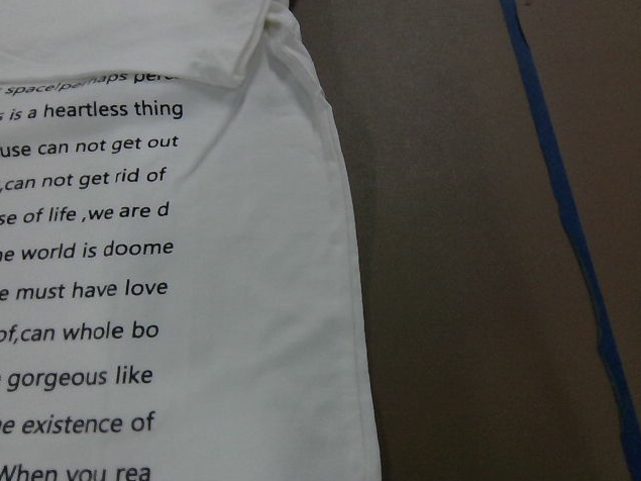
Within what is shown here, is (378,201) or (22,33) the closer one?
(378,201)

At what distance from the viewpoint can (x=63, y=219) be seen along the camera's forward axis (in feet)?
0.87

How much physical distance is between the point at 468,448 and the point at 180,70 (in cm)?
26.8

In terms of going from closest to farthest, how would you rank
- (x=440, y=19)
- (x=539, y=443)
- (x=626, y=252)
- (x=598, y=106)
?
(x=539, y=443)
(x=626, y=252)
(x=598, y=106)
(x=440, y=19)

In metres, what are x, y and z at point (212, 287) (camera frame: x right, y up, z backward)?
(-0.057, -0.025, -0.248)

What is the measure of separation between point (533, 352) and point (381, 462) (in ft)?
0.30

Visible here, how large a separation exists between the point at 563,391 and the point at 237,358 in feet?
0.52

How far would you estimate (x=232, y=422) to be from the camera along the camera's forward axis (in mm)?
224

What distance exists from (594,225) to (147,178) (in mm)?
249

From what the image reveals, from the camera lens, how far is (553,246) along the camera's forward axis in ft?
0.80

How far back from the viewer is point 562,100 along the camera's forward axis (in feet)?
0.90

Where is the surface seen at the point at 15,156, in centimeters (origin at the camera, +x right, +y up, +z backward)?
(-18.6, 5.1, -28.3)

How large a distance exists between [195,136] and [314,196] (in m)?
0.08

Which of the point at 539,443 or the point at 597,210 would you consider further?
the point at 597,210

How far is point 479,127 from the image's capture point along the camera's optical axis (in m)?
0.27

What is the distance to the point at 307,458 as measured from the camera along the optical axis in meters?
0.22

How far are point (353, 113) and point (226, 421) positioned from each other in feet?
0.61

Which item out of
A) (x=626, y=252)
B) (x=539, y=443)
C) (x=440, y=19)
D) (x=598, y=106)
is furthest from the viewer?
(x=440, y=19)

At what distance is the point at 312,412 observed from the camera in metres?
0.22

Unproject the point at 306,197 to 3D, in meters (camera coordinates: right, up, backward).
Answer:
(-0.008, 0.024, -0.262)

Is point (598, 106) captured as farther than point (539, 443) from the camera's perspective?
Yes

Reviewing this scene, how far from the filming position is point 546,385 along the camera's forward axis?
8.73 inches

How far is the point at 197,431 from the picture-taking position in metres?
0.22
